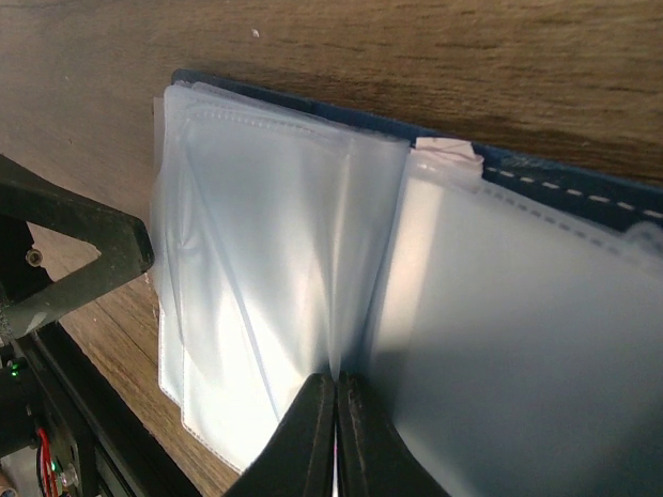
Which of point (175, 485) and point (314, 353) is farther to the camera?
point (175, 485)

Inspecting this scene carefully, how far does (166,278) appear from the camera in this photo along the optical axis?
129 millimetres

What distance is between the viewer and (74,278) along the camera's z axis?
0.398 ft

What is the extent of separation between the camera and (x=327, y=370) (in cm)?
9.1

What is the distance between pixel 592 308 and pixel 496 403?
23mm

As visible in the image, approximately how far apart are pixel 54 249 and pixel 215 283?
0.194m

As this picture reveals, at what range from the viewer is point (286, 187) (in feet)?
0.290

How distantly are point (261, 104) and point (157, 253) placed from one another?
0.063 m

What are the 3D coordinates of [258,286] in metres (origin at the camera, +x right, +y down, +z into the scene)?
(-0.018, 0.009, 0.101)

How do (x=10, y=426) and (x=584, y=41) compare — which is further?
(x=10, y=426)

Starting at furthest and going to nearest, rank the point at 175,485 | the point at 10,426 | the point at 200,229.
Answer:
the point at 10,426
the point at 175,485
the point at 200,229

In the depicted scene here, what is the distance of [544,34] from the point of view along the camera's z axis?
0.198 ft

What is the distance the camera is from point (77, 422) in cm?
26.0

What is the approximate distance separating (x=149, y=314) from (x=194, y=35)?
10.9 cm

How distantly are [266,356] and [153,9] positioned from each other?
0.113 m

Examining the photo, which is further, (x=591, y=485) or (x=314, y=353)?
(x=314, y=353)

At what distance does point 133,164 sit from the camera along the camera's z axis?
0.516ft

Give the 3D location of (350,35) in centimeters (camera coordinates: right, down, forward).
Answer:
(0.4, -4.2, 8.3)

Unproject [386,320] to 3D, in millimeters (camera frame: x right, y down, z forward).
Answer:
(11, 14, 81)

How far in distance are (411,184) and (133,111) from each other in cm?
12.2

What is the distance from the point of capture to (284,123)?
0.281 ft

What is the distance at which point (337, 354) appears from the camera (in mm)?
88

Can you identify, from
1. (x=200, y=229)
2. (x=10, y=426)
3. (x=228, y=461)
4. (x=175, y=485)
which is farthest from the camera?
(x=10, y=426)
